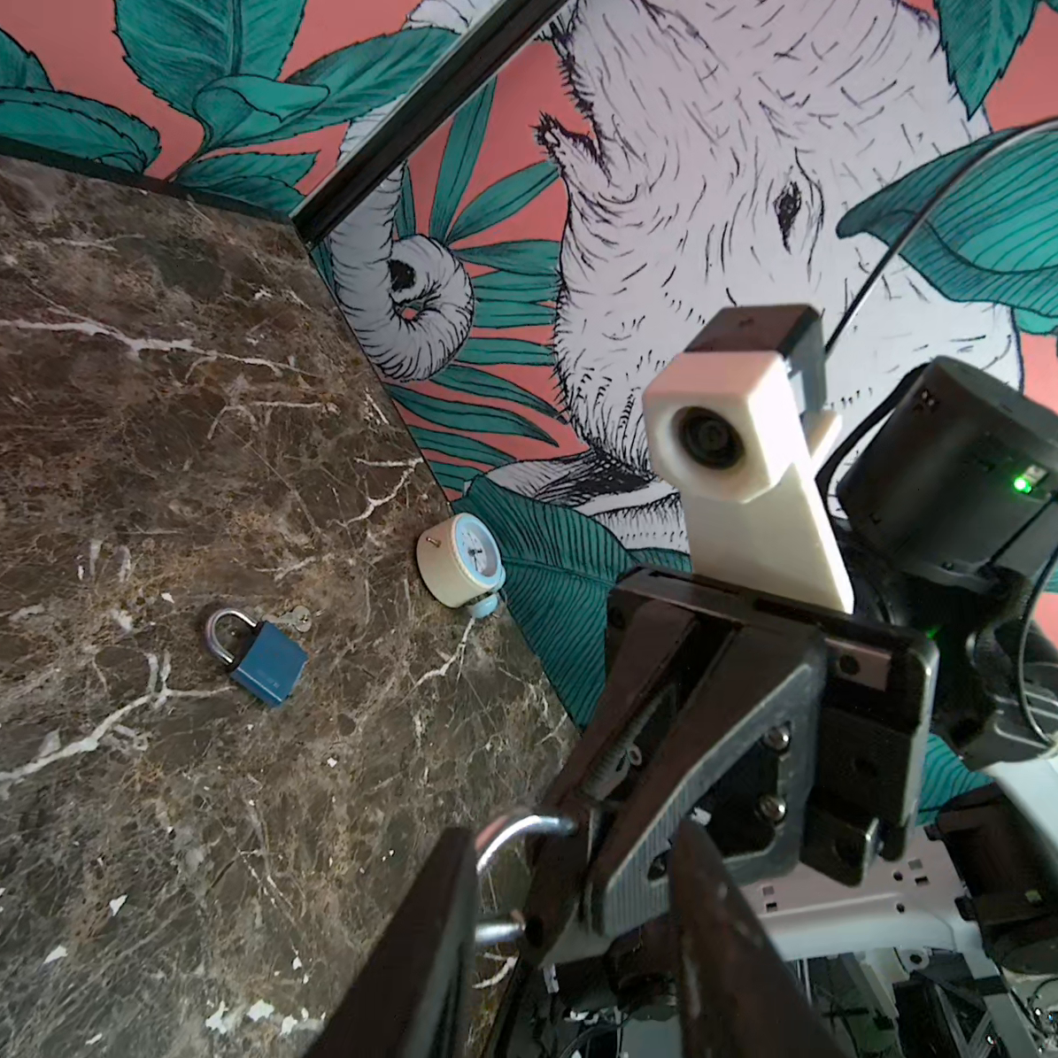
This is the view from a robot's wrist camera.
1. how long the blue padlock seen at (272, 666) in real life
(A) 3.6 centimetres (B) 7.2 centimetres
(B) 7.2 centimetres
